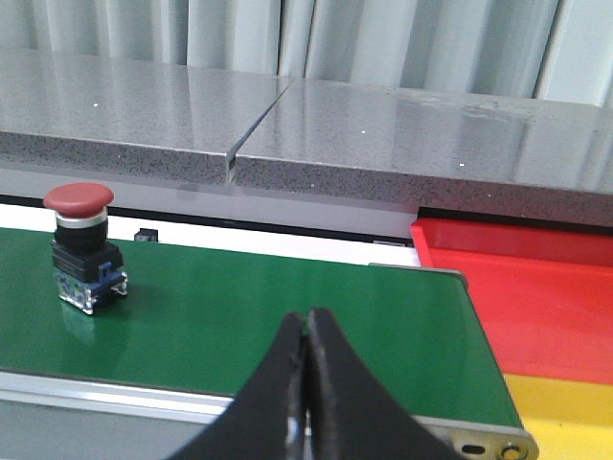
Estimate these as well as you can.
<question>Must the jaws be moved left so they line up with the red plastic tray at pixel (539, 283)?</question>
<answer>no</answer>
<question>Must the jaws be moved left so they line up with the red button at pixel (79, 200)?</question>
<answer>yes</answer>
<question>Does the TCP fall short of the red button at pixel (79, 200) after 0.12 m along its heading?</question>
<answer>yes</answer>
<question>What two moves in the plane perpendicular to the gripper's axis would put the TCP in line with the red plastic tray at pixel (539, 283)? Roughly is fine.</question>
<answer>It's 0.24 m to the right and 0.16 m down.</answer>
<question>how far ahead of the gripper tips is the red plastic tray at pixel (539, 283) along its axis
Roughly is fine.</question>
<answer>0.34 m more.</answer>
